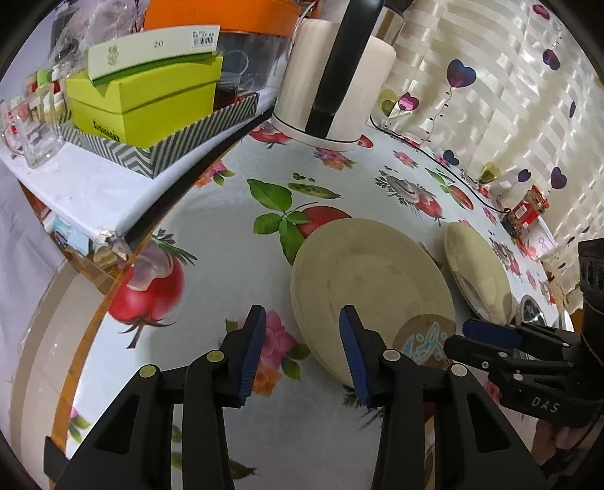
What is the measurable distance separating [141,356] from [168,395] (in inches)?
3.02

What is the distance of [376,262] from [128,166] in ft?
0.893

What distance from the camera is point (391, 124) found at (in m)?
0.445

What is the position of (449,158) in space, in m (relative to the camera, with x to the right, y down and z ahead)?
(0.366, -0.232, 0.451)

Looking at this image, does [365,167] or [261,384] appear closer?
[261,384]

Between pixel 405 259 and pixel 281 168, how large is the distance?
16.0 cm

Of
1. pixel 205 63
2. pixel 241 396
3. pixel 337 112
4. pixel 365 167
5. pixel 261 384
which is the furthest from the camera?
pixel 365 167

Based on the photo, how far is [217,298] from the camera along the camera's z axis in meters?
0.148

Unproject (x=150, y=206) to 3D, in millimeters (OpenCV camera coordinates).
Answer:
(-148, -46, 192)

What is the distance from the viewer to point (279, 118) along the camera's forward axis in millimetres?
290

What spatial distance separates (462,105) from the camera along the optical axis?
1.029 feet

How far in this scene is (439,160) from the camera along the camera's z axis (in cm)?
45.4

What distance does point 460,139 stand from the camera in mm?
390

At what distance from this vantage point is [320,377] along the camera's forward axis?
13.5 centimetres

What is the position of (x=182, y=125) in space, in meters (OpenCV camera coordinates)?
(-0.147, -0.159, 0.231)

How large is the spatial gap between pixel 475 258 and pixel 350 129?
0.807 ft

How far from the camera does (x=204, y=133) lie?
235 millimetres

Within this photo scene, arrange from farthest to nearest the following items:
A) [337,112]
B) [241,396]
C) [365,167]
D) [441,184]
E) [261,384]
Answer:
[441,184]
[365,167]
[337,112]
[261,384]
[241,396]

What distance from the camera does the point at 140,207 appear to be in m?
0.174

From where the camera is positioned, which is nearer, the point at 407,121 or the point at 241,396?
the point at 241,396

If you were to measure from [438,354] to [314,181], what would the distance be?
0.208m

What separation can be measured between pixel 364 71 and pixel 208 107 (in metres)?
0.208

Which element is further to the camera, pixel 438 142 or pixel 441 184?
pixel 438 142
